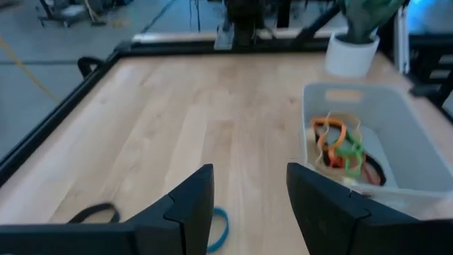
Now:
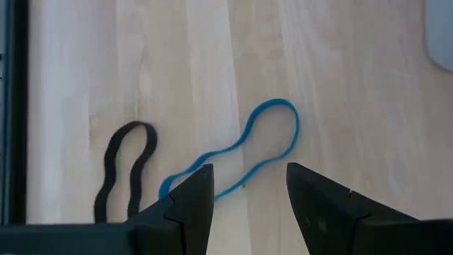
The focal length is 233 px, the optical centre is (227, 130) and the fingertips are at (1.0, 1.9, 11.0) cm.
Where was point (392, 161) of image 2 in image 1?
out of view
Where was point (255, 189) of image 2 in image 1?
out of view
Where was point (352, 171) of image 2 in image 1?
out of view
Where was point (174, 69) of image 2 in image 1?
[153, 177]
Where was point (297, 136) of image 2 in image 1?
[225, 236]
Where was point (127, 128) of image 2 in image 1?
[97, 209]
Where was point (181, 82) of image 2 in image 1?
[155, 186]
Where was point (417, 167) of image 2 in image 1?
out of view
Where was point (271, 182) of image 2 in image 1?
out of view
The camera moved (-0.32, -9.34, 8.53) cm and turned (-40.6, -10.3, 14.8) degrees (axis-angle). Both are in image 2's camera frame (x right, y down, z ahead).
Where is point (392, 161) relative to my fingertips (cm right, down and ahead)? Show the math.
Match in image 1: out of view, so can't triangulate
Depth ≈ 16.9 cm
Right of the camera ≈ 12.2 cm
Down from the camera ≈ 2.3 cm
From the fingertips = (right, down, depth) - fingertips = (12.2, 2.3, 16.9) - (1.0, 1.9, 11.0) = (11.2, 0.4, 5.9) cm
Between the fingers? no
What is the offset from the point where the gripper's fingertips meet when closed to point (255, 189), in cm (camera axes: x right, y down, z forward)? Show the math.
Match in image 1: out of view, so can't triangulate
Depth ≈ 20.1 cm
Right of the camera = (x - centre x) * depth / focal length = (255 - 227) * 20.1 / 233 = 2.4 cm
Down from the camera = (y - centre y) * depth / focal length = (189 - 130) * 20.1 / 233 = 5.1 cm
From the fingertips = (right, down, depth) - fingertips = (2.4, 5.1, 20.1) - (1.0, 1.9, 11.0) = (1.4, 3.2, 9.1) cm
Between the fingers? no
